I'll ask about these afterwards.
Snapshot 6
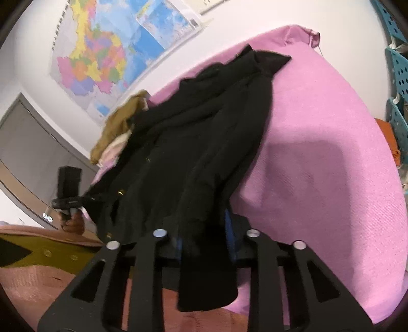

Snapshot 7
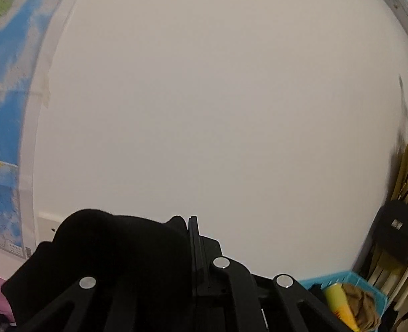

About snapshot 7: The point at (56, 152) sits twenty-seven centimetres from the camera.
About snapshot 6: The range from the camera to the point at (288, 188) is ten centimetres.
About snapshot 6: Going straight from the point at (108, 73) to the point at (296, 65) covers seventy-two centimetres.
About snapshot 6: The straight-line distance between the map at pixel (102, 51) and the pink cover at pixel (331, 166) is seventy-nine centimetres.
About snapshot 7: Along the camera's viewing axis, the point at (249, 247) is thirty-nine centimetres out.
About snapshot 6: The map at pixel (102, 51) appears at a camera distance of forty-two centimetres.
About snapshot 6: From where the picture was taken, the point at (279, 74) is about twenty centimetres away.
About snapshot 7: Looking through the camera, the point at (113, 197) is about thirty-one centimetres away.
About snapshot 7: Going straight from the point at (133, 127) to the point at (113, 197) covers twelve centimetres.
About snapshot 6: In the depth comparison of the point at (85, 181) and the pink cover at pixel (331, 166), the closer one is the pink cover at pixel (331, 166).
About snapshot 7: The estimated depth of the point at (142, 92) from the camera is twenty-nine centimetres.
